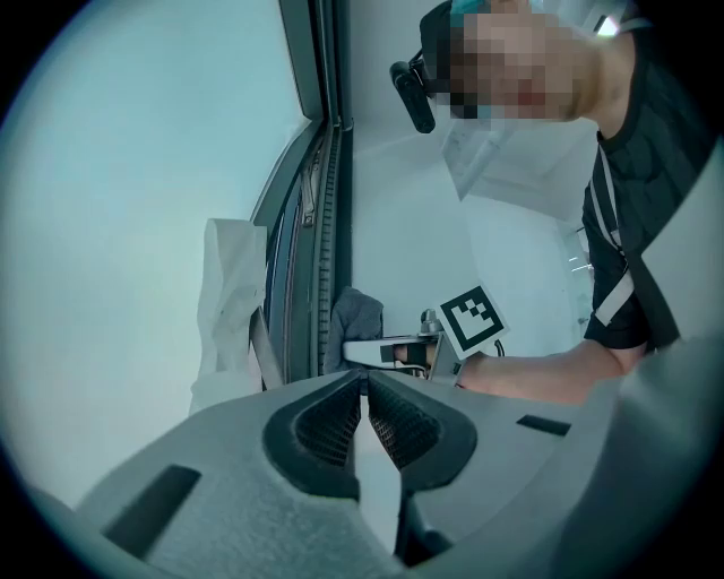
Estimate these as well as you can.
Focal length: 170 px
Input: The cloth at (355,319) — depth? A rough figure will do. Write numbers in words.
Output: twenty-three centimetres
Input: Need depth of the spot at (369,316) from the camera. A rough figure will do. Write numbers in words.
Output: twenty-four centimetres
Input: Nearer to camera: the spot at (454,251), or the spot at (234,287)?
Output: the spot at (234,287)
Input: I'm trying to figure out if the spot at (446,323) or the spot at (310,196) is closer to the camera. Which?
Output: the spot at (446,323)
Input: Guess how far the spot at (476,178) is from the lens. A rough figure will do. Write numbers in words.
Output: eighty-seven centimetres
Input: How far off is the spot at (403,357) from whoever took this picture? A rough figure will do. Write numbers in words.
Output: eighteen centimetres
Input: How far would I have to move to get from the spot at (369,316) to the cloth at (355,319) in a straight line? A rough figure will do. Write numbers in words.
Output: two centimetres
